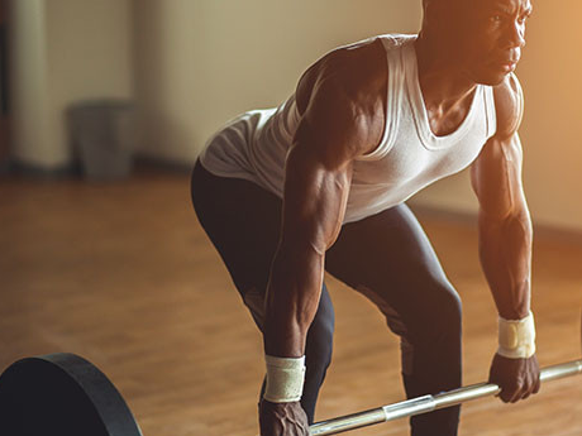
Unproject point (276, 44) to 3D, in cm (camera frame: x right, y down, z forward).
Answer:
(-8, -93, 642)

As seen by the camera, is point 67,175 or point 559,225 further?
point 67,175

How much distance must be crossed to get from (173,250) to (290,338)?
3329 millimetres

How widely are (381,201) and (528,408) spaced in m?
1.28

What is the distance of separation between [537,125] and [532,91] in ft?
0.51

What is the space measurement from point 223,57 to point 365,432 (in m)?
3.94

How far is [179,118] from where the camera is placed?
7.13m

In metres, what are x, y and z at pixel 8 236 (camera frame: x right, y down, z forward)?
(-1.30, 0.09, 5.58)

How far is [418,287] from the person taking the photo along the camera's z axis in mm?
2341

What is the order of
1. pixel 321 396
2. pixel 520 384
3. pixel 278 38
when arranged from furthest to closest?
pixel 278 38, pixel 321 396, pixel 520 384

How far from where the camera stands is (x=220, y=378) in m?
3.64

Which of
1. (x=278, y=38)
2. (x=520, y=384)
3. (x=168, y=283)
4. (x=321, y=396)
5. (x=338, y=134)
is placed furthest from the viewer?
(x=278, y=38)

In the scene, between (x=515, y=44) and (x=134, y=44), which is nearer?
(x=515, y=44)

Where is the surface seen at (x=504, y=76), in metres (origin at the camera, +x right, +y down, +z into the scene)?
(0.37, -0.25, 2.06)

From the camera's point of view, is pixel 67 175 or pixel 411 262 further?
pixel 67 175

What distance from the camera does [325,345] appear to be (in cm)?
225

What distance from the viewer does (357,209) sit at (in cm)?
227

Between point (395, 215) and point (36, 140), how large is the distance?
16.1 ft

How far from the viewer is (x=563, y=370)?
2528 millimetres

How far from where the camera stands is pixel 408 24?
566 centimetres

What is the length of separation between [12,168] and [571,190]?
344 centimetres

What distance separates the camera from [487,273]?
2.47 metres

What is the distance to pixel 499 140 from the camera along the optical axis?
2.35m
